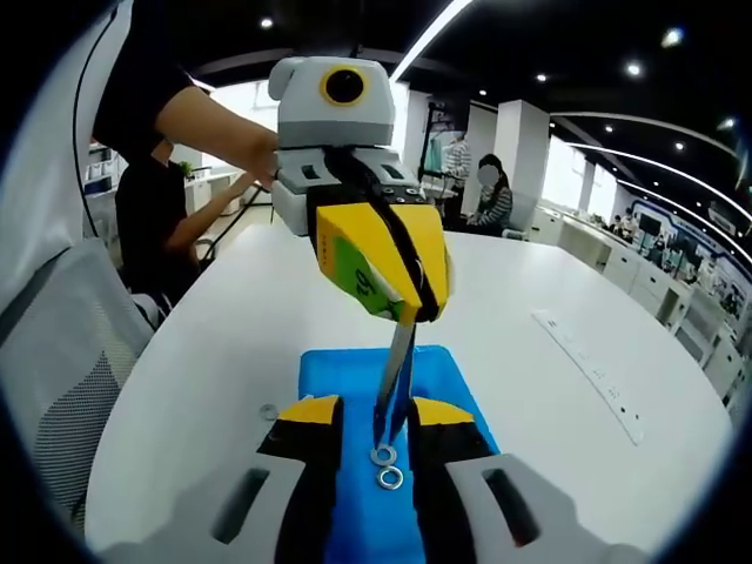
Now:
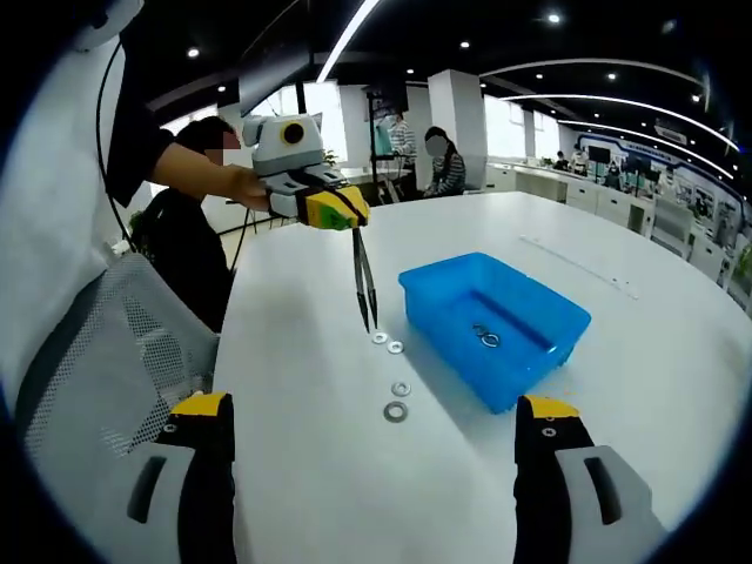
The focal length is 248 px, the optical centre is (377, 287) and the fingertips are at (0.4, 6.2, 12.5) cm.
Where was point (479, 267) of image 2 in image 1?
[435, 369]
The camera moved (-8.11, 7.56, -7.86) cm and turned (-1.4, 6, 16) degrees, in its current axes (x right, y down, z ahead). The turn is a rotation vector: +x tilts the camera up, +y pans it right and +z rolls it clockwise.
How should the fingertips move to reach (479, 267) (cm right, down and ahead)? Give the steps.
Same point in image 1: (435, 369)
Lens distortion: small
Corrected for the turn = (435, 369) rotated by (1.4, -6, -16) degrees = (427, 346)
Shift in y = 346 - 267 = 79 px
Pixels from centre = 346 - 287 = 59 px
Depth = (focal length * move down - pixels from centre * move ahead) / shift = (248 * 7.56 - 59 * (-7.86)) / 79 = (1874.88 - (-463.74)) / 79 = 2338.62 / 79 = 29.6 cm
Right of the camera: about 12.9 cm
Down from the camera: about -2.5 cm
From the fingertips = (right, down, depth) - fingertips = (12.9, -2.5, 29.6) - (0.4, 6.2, 12.5) = (12.5, -8.7, 17.1) cm
If I closed now, would that point be between the fingertips? no
